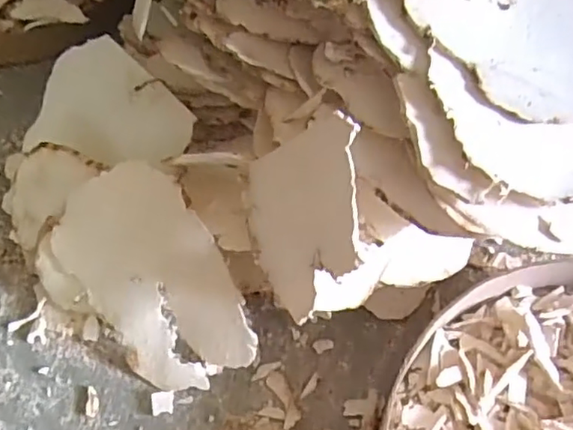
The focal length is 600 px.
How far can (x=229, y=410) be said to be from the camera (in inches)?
15.84

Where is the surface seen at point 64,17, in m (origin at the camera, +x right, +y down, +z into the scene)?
(-0.217, -0.193, 0.598)

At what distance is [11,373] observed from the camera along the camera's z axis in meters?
0.419

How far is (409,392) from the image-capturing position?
1.288 feet

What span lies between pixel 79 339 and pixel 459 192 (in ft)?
0.935

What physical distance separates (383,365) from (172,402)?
0.146 m

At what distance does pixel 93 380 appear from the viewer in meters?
0.415

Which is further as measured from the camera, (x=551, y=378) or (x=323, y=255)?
(x=551, y=378)

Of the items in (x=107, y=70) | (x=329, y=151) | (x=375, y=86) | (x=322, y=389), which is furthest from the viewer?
(x=107, y=70)

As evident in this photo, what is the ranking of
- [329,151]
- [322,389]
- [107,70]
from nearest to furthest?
[329,151] → [322,389] → [107,70]

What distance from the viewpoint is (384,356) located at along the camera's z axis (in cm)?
42.4

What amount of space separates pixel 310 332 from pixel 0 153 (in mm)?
321

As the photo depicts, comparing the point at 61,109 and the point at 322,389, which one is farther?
the point at 61,109

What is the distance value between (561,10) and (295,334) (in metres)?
0.275

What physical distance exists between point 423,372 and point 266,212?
0.150 metres

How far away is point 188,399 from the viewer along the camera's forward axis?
0.407 meters

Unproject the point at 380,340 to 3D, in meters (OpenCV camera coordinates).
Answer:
(0.068, 0.090, 0.431)

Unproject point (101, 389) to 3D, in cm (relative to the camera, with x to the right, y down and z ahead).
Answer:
(-12.4, 11.8, 41.2)

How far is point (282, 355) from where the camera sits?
426 mm

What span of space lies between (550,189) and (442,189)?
5.5cm

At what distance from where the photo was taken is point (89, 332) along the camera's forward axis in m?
0.429

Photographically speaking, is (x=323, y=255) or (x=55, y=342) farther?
(x=55, y=342)

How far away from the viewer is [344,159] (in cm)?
32.5
